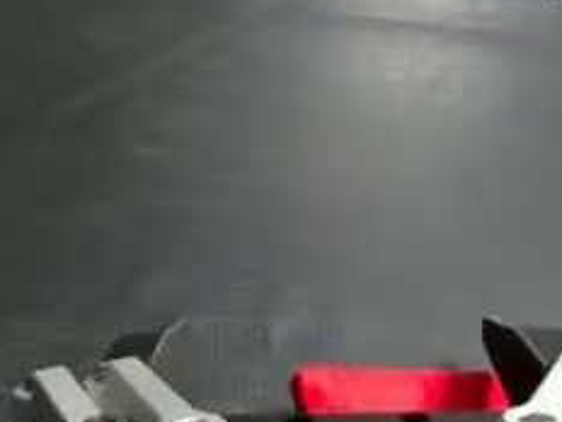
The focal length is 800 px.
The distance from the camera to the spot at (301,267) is 25.1 cm.
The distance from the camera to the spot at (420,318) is 24.2 cm.
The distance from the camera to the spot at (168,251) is 24.9 cm.
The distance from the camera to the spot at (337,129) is 30.2 cm.
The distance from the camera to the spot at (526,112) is 32.4 cm.
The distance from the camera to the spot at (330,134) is 29.9 cm.
